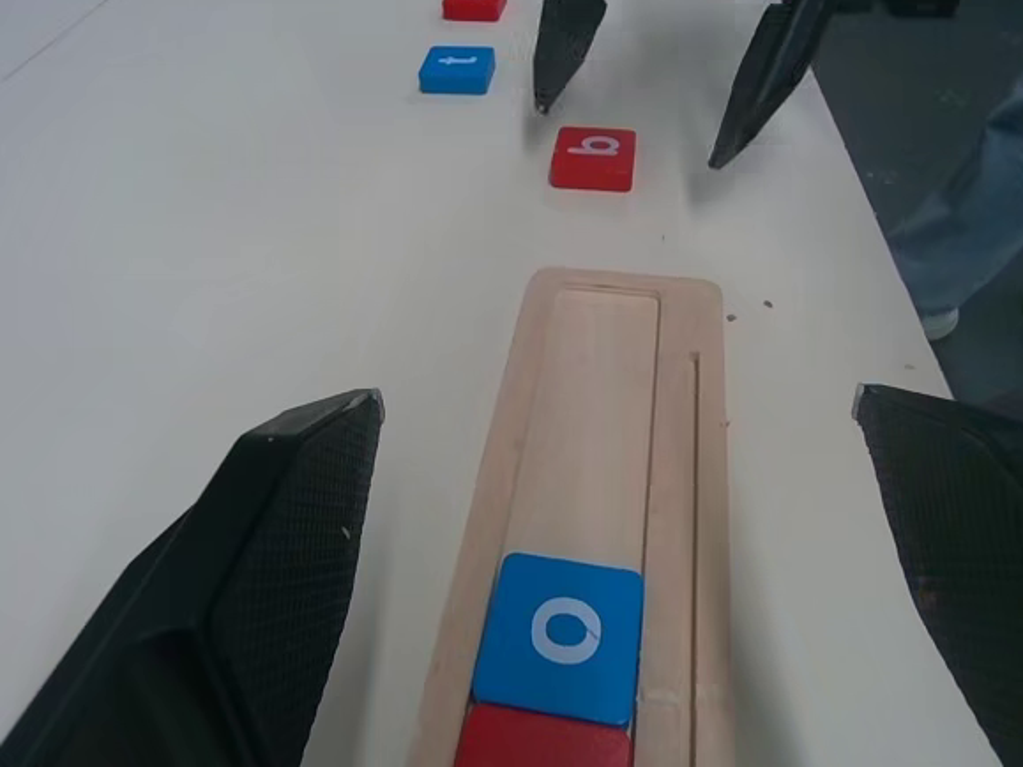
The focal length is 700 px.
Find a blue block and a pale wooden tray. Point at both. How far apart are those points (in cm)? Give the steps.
Blue block: at (559, 651), depth ≈ 12.5 cm
Pale wooden tray: at (603, 470), depth ≈ 16.1 cm
Gap in the image plane ≈ 2.8 cm
Depth gap = 16.1 − 12.5 = 3.6 cm
Total distance = √(gap in the image plane² + depth gap²) = √(2.8² + 3.6²) = 4.6 cm
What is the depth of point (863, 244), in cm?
22.6
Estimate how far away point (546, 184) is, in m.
0.253
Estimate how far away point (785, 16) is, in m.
0.204
